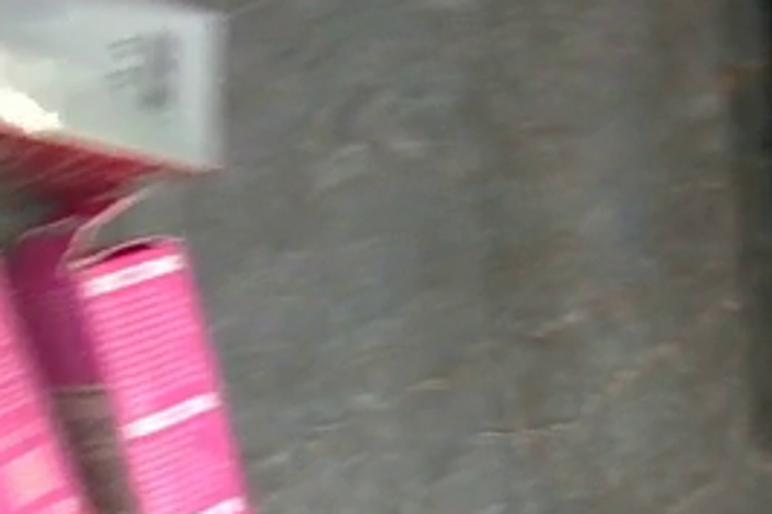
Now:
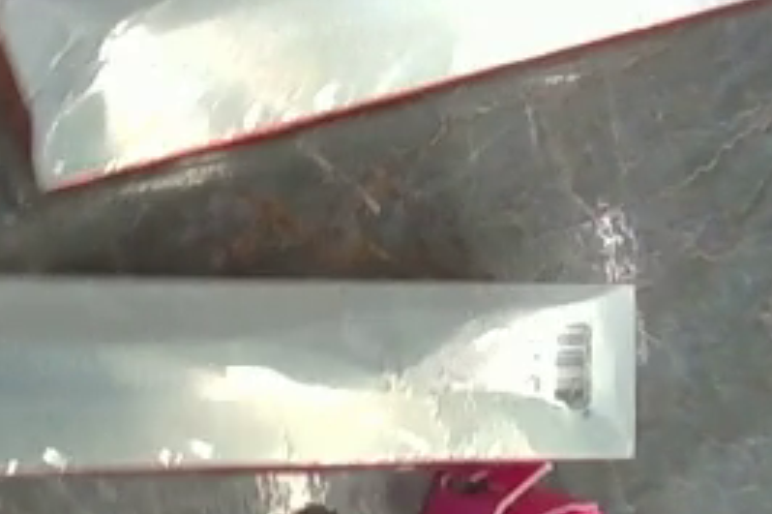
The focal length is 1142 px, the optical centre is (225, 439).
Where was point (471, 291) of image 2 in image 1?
out of view
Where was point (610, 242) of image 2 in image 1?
hidden
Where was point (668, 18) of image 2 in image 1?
out of view
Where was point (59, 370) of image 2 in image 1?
out of view
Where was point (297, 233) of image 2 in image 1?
out of view
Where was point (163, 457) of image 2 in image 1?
out of view
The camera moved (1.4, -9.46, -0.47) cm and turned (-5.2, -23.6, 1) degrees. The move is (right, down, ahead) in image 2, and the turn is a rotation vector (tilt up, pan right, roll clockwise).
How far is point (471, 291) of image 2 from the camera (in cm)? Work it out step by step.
Same point in image 1: out of view, so can't triangulate
Depth by eye: about 23.9 cm
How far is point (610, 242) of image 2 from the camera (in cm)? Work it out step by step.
Same point in image 1: hidden, so can't triangulate
Depth by eye: about 31.3 cm
